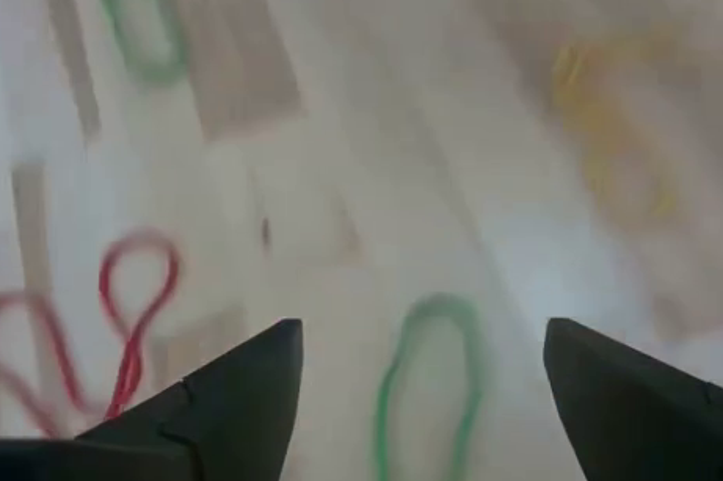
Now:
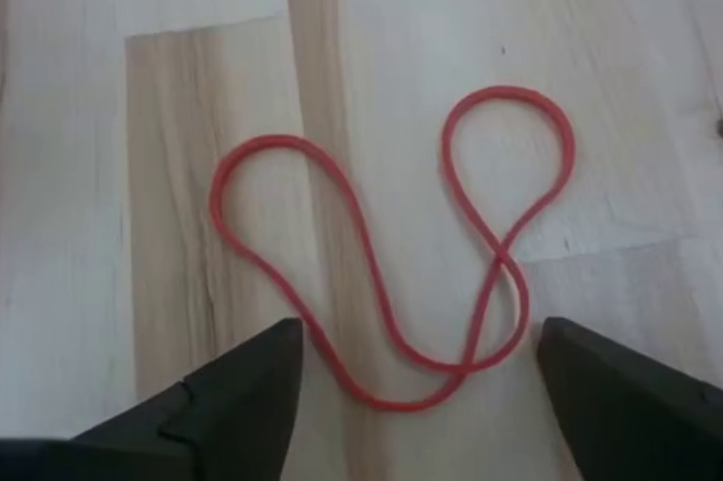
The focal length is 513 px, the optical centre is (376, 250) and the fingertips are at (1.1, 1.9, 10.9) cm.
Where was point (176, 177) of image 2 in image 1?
out of view
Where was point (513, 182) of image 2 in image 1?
[142, 293]
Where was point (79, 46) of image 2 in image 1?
out of view
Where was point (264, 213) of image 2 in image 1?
[3, 342]
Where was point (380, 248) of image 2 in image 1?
[68, 349]
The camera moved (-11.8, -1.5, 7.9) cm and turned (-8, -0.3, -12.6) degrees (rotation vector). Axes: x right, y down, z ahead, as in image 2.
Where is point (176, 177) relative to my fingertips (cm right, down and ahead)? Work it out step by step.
In image 1: out of view, so can't triangulate
Depth by eye ≈ 11.8 cm
Right of the camera = (x − centre x) × depth ÷ focal length = (176 − 376) × 11.8 ÷ 513 = -4.6 cm
Down from the camera = (y − centre y) × depth ÷ focal length = (177 − 250) × 11.8 ÷ 513 = -1.7 cm
From the fingertips = (right, down, depth) − fingertips = (-4.6, -1.7, 11.8) − (1.1, 1.9, 10.9) = (-5.7, -3.6, 0.9) cm
Would the fingertips close on that exact spot? no
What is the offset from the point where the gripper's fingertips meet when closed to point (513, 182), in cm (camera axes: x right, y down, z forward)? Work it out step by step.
In image 1: (142, 293)
Lens distortion: small
Corrected for the turn = (142, 293) rotated by (8, 0.3, 12.6) degrees = (148, 170)
Disparity in x = 148 − 513 = -365 px
Pixels from centre = 148 − 376 = -228 px
Depth = (focal length × move right − pixels from centre × move ahead) ÷ disparity = (513 × (-11.8) − (-228) × 7.9) ÷ (-365) = (-6053.4 − (-1801.2)) ÷ (-365) = -4252.2 ÷ (-365) = 11.6 cm
Right of the camera = (x − centre x) × depth ÷ focal length = (513 − 376) × 11.6 ÷ 513 = 3.1 cm
Down from the camera = (y − centre y) × depth ÷ focal length = (182 − 250) × 11.6 ÷ 513 = -1.5 cm
From the fingertips = (right, down, depth) − fingertips = (3.1, -1.5, 11.6) − (1.1, 1.9, 10.9) = (2.0, -3.4, 0.7) cm
Would the fingertips close on that exact spot? no
